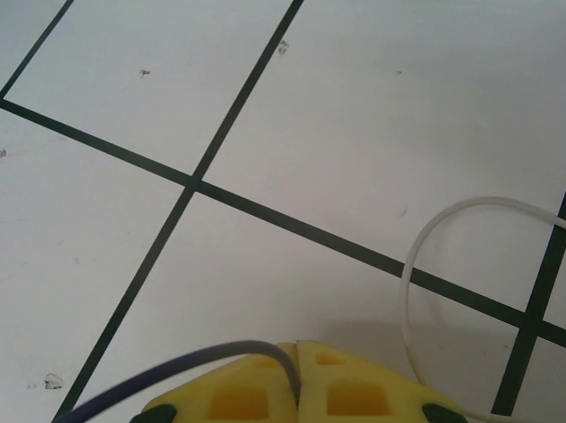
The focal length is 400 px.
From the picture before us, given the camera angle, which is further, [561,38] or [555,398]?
[561,38]

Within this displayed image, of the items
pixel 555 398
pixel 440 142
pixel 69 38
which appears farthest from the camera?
pixel 69 38

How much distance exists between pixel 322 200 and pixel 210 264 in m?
0.04

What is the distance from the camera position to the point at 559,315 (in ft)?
0.30

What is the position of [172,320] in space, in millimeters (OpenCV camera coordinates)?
(-31, 31, 111)

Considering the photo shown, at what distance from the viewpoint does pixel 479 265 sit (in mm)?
98

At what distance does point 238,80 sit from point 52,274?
8.8cm

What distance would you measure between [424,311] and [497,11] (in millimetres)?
96

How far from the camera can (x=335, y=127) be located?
4.76 inches

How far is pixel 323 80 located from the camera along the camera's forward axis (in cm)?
12.8

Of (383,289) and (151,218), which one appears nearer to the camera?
(383,289)

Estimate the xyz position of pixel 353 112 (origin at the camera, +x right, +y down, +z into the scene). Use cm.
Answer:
(2.1, -3.0, 12.1)

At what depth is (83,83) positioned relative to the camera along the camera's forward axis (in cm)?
15.2

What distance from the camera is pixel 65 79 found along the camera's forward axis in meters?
0.15

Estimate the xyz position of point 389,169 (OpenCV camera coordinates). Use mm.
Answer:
(30, -12, 112)

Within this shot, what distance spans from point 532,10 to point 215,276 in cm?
12.4

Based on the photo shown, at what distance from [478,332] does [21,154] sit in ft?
0.53

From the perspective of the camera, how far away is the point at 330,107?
0.12 metres

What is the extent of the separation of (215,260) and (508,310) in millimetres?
77

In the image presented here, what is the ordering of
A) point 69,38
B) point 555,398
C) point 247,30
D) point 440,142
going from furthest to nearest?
point 69,38 > point 247,30 > point 440,142 > point 555,398

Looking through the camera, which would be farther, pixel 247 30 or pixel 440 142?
pixel 247 30

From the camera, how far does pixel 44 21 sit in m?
0.17

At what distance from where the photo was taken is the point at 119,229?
126 millimetres
